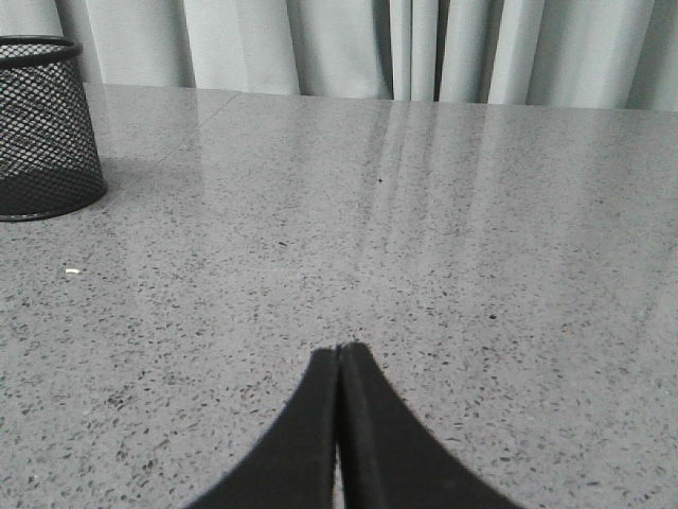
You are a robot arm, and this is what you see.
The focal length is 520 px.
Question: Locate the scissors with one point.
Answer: I can't tell, because I don't see any scissors.

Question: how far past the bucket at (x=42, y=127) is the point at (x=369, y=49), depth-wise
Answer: 0.309 m.

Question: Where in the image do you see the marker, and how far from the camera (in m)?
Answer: I don't see a marker.

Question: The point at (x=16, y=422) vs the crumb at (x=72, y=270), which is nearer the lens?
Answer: The point at (x=16, y=422) is the nearer one.

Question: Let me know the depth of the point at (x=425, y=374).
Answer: Roughly 0.216 m from the viewpoint.

